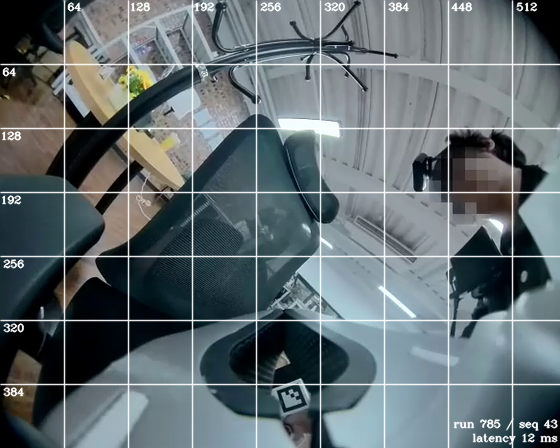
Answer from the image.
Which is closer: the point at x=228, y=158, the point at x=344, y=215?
point at x=228, y=158
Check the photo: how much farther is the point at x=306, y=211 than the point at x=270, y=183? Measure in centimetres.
11.8
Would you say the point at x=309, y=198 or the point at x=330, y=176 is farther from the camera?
point at x=330, y=176
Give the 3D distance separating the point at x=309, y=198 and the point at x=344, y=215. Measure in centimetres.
298.0
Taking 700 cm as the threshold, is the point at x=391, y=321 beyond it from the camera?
no
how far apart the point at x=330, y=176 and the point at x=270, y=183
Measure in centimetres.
248.2
